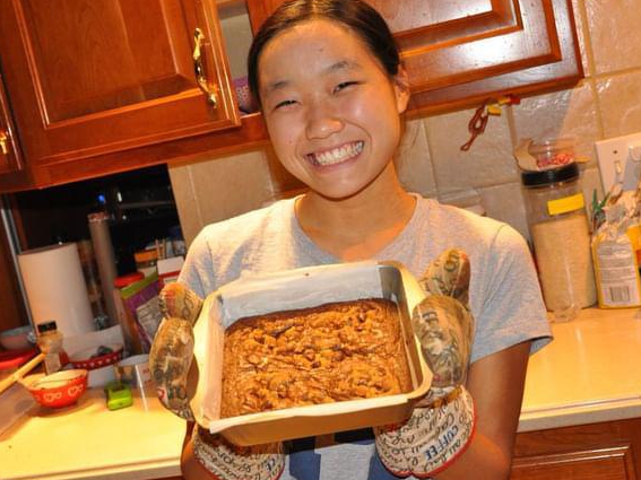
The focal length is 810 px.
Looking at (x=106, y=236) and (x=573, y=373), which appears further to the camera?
(x=106, y=236)

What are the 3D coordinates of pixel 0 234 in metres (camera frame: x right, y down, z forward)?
(-1.16, -0.02, 2.94)

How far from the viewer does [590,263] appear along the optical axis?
161 cm

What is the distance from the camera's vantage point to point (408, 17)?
4.56 ft

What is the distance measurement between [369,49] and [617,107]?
2.85ft

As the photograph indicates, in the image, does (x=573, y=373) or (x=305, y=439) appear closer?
(x=305, y=439)

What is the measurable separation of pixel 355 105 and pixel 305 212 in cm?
19

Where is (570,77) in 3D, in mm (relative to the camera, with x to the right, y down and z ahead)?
(437, -285, 1413)

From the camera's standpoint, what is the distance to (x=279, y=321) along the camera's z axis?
870 millimetres

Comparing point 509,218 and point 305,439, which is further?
point 509,218

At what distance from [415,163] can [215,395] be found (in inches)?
44.0

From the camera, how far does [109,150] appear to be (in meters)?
1.54

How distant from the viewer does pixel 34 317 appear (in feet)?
6.43

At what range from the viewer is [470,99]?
57.9 inches

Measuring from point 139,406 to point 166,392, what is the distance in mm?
871

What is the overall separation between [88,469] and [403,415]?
2.66ft

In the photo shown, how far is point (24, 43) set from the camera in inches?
60.2

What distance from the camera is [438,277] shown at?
79cm

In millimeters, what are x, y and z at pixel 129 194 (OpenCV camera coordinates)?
(-577, -136, 2451)

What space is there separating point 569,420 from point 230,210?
96 centimetres

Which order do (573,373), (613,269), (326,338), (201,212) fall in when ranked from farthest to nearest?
1. (201,212)
2. (613,269)
3. (573,373)
4. (326,338)

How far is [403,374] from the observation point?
76 cm

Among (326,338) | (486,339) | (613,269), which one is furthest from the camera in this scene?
(613,269)
